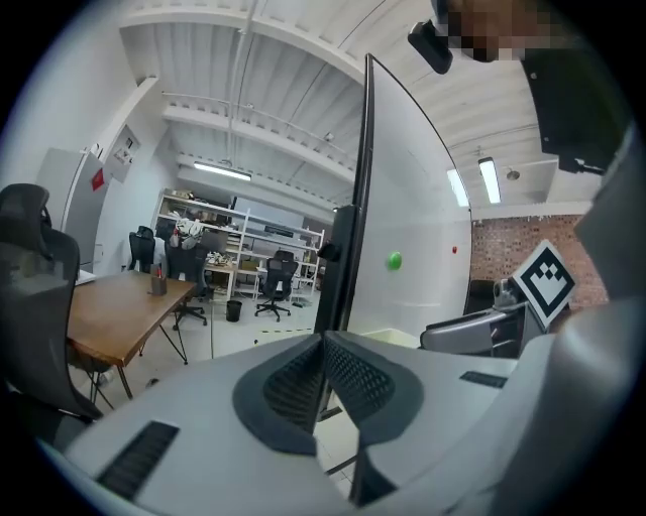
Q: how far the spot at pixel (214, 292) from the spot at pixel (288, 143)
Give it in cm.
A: Taking depth into account, the spot at pixel (214, 292) and the spot at pixel (288, 143) are 324.3 centimetres apart.
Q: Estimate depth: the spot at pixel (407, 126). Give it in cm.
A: The depth of the spot at pixel (407, 126) is 33.8 centimetres.
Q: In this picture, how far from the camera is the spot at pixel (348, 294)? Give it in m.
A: The distance between the lens and the spot at pixel (348, 294) is 0.209 metres.
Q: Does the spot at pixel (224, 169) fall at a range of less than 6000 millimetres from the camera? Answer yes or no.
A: Yes.
